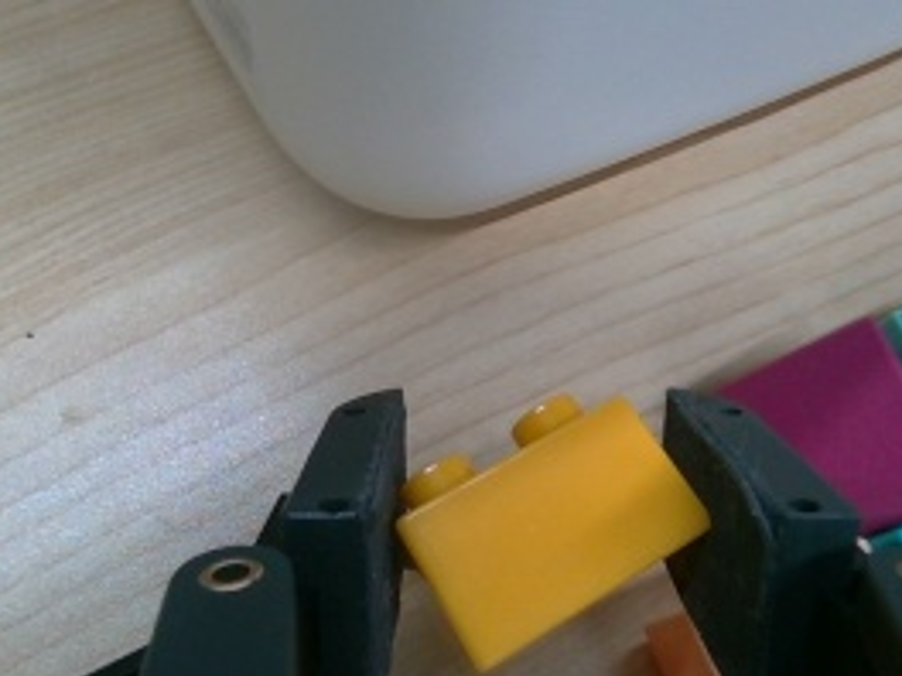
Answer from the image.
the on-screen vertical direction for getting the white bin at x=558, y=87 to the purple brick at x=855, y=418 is down
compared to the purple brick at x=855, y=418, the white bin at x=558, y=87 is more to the left in this shot.
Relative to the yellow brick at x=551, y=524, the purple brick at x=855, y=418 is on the right in the image.
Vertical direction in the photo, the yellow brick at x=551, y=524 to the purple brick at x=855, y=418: up.
